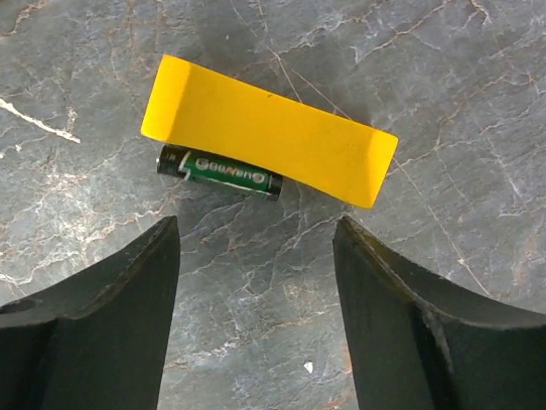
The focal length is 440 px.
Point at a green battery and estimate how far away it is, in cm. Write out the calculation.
Position in the image: (220, 173)
Opposite edges: (159, 157), (281, 186)
Size in the image = sqrt((281 - 159)**2 + (186 - 157)**2) = 125 px
Physical size ~ 4.1 cm
Depth = focal length * physical size / size in the image = 440 * 4.1 / 125 = 14.4 cm
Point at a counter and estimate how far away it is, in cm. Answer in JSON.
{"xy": [493, 84], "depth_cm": 15.8}
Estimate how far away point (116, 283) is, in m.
0.088
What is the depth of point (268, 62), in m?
0.151
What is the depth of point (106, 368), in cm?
7.7
